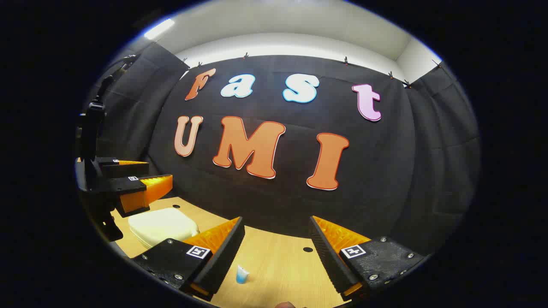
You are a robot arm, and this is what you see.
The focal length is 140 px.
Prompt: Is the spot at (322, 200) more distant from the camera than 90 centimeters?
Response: No

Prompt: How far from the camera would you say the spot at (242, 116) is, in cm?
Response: 71.3 centimeters

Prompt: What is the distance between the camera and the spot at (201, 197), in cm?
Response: 75.5 centimeters

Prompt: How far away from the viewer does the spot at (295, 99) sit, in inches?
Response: 26.1 inches

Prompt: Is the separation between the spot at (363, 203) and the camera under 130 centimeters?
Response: Yes

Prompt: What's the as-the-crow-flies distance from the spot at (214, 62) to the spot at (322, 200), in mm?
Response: 1500 millimeters

